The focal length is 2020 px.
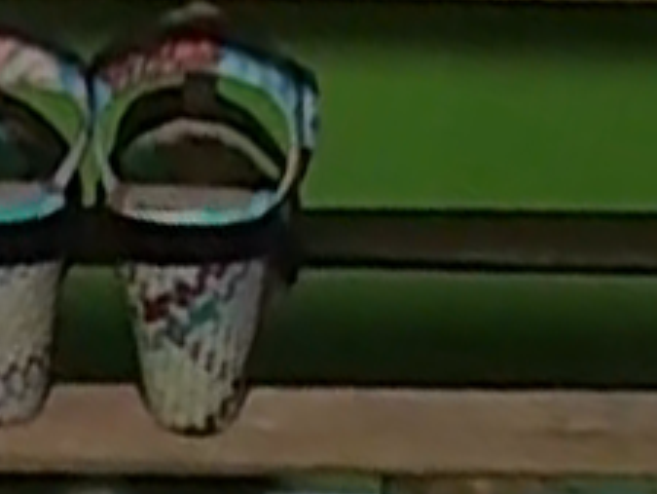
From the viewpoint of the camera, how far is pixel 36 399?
2.319 ft

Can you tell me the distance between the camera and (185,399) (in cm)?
72.1

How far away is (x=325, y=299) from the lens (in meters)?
0.903

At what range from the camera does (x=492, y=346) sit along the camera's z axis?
93.2cm

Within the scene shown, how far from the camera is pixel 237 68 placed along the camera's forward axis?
0.680m

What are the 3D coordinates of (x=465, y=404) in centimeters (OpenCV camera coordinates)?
(5.0, 5.8, 74.7)

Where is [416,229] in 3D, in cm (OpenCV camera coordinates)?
(3.7, -0.7, 85.4)

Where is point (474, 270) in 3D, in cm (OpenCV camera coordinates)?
(6.2, 1.0, 86.5)

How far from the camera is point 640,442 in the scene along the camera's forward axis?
73.7cm

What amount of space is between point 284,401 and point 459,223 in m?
0.158

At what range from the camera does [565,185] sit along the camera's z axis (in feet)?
3.386

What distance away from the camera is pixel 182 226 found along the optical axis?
25.85 inches

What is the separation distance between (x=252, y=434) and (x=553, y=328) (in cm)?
22.9

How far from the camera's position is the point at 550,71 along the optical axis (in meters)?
0.887
